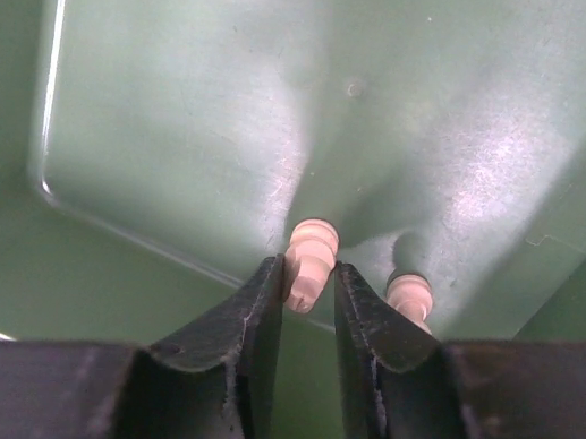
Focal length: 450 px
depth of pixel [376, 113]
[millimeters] 135 millimetres
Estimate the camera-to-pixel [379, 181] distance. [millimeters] 145 millimetres
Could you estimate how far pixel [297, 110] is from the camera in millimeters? 139 millimetres
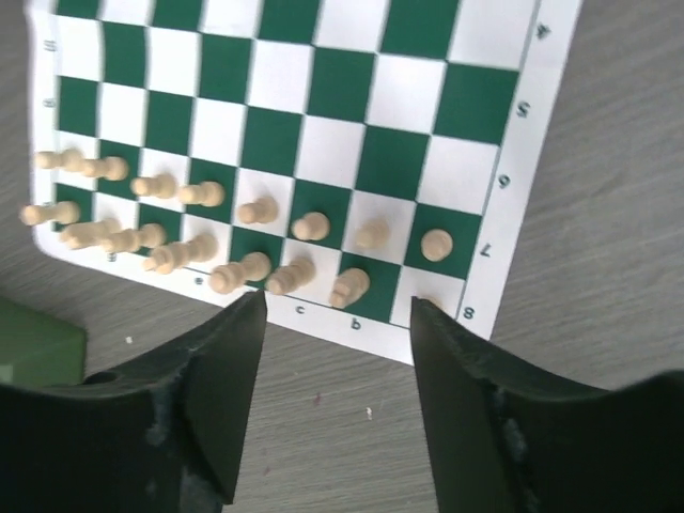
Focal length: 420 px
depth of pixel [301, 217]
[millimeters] 253 millimetres
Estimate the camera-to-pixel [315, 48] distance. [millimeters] 232 millimetres
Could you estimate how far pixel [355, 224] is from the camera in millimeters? 245 millimetres
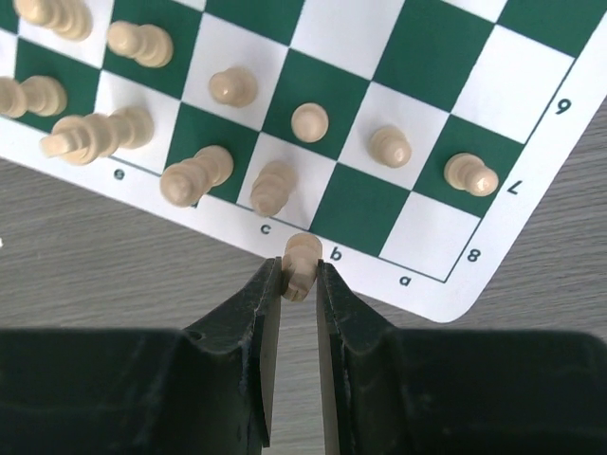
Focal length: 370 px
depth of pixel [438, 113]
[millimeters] 159 millimetres
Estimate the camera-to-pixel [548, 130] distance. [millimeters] 159 millimetres
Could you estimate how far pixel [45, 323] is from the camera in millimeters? 210 millimetres
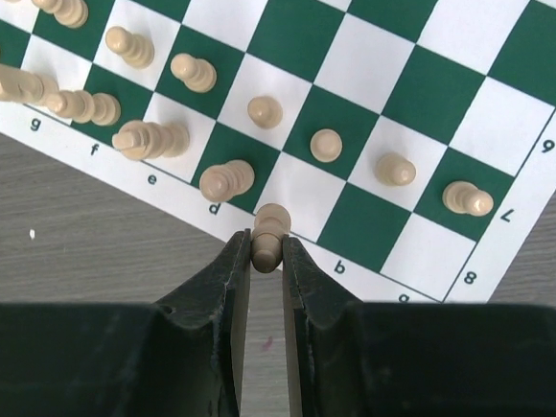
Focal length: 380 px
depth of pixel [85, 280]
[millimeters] 217 millimetres
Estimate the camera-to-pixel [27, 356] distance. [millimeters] 31 millimetres
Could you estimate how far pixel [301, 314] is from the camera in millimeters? 73 millimetres
